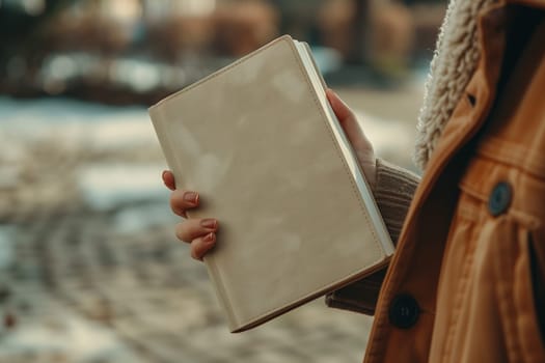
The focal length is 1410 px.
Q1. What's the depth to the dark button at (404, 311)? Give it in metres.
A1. ~1.101 metres.

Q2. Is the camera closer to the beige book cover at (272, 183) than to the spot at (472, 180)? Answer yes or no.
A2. No.

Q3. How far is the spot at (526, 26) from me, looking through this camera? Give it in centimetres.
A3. ~104.9 centimetres.

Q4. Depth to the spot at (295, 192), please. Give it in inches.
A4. ~49.3 inches.

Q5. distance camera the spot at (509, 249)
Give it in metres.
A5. ~0.982 metres.

